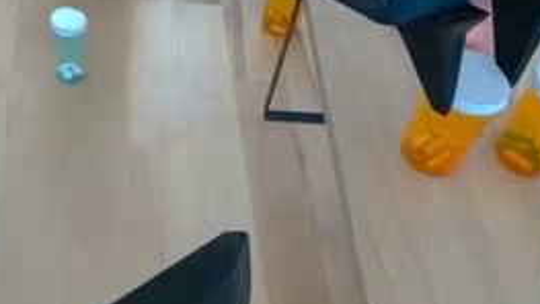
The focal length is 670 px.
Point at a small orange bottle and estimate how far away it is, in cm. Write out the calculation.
Location: (442, 138)
Opposite edges: (413, 165), (494, 64)
Size in the image = sqrt((494 - 413)**2 + (165 - 64)**2) = 129 px
Actual size ~ 7.6 cm
Distance from the camera = focal length * actual size / size in the image = 670 * 7.6 / 129 = 39.5 cm
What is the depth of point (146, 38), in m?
0.63
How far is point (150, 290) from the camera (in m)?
0.08
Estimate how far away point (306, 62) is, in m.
0.67
